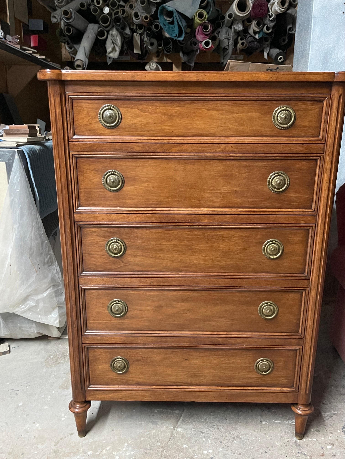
camera depth of the roll of fabric at <86, 47> (feet): 8.9
the blue folded fabric at <42, 175> depth value (feet): 7.8
measured depth of the surface at <137, 355> (feet): 5.9
the top drawer at <197, 117> distance from viewpoint (feet): 5.2
estimated 3D distance, the surface at <177, 255> to the surface at <245, 93> (feet): 1.9
the bottom drawer at <191, 366> to the roll of fabric at <86, 47> straight line (feet): 6.2
